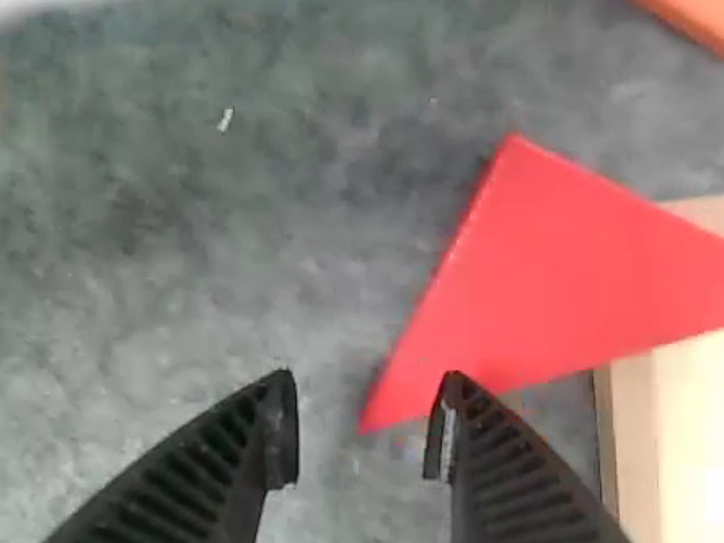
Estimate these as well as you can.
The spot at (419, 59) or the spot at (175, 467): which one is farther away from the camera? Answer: The spot at (419, 59).
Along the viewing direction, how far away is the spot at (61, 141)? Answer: 154 mm.
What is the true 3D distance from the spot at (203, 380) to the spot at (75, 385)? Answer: 28 mm.
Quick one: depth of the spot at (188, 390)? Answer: 163 mm.
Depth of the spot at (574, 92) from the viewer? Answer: 164 mm.
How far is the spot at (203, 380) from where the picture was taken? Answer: 163 mm.
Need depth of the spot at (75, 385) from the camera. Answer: 160 mm.
